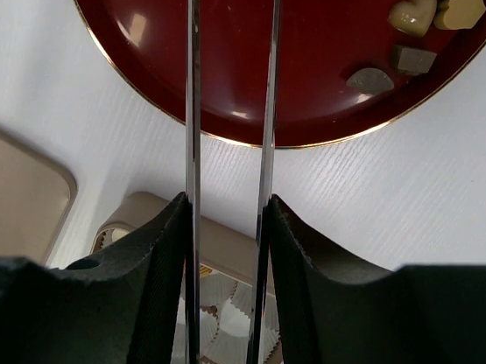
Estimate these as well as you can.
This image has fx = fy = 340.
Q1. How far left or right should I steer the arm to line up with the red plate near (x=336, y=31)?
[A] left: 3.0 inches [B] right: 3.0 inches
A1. [B]

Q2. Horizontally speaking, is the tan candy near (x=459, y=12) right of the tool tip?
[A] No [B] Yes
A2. [B]

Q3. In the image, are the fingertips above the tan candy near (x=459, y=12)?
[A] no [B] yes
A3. [A]

